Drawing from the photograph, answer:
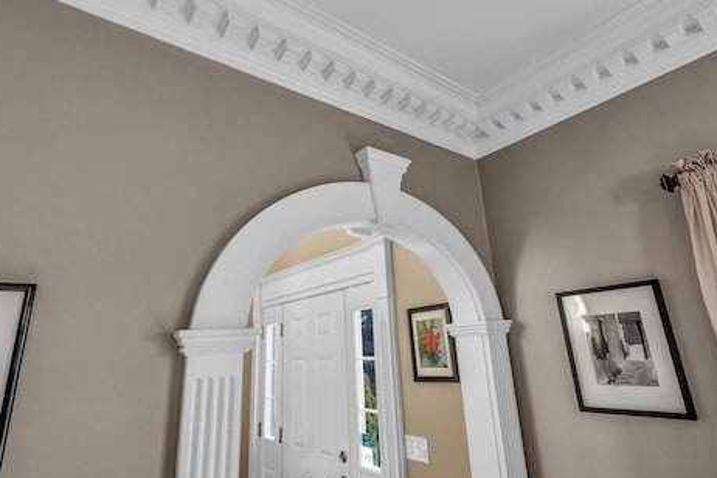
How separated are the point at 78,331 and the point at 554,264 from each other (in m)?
1.89

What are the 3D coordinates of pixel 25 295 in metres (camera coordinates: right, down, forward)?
(-0.81, 0.13, 1.10)

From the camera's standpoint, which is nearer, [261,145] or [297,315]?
[261,145]

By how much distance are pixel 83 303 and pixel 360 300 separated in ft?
6.64

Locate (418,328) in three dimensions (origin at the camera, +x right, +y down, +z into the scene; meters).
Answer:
(0.37, 0.53, 2.67)

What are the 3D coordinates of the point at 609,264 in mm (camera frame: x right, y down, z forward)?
(1092, 106, 1858)

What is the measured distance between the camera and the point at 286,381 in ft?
11.9

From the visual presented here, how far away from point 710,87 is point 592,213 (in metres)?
0.66

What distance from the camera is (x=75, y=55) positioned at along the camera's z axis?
1.31m

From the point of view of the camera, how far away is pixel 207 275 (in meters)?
1.40

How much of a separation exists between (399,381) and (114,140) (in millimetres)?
2091

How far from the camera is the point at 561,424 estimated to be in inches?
78.3

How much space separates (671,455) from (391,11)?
2.01 meters

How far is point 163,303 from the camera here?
1320mm

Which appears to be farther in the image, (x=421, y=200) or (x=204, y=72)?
(x=421, y=200)

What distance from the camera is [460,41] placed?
1.85 m

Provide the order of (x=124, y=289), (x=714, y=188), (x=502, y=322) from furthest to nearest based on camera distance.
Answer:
(x=502, y=322) → (x=714, y=188) → (x=124, y=289)

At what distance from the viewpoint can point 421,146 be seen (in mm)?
2228

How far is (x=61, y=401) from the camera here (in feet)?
3.70

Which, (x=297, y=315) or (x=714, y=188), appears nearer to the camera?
(x=714, y=188)

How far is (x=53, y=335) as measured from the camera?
114cm

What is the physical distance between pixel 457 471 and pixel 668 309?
1378mm

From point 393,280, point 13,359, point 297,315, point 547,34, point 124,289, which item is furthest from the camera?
point 297,315
